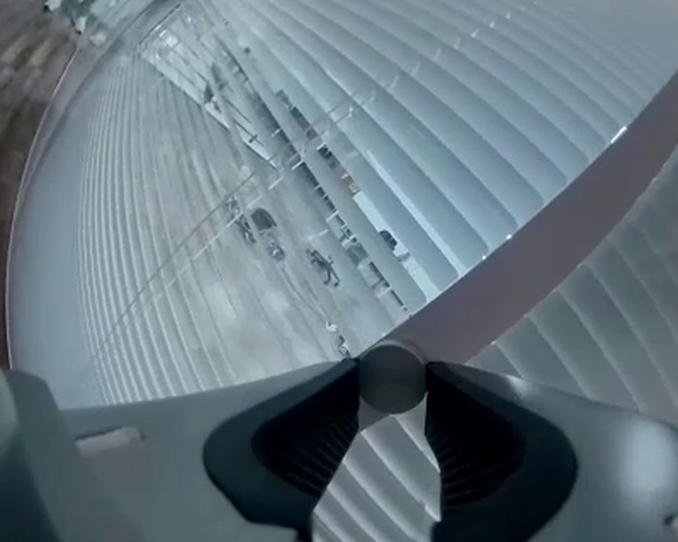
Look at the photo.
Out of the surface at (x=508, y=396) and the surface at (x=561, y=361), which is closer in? the surface at (x=508, y=396)
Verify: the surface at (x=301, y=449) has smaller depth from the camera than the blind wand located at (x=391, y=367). yes
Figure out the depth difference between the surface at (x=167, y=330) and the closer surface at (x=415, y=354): about 5 inches
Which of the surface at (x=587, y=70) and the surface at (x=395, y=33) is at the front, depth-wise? the surface at (x=587, y=70)
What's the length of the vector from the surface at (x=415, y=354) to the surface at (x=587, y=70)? about 11 inches
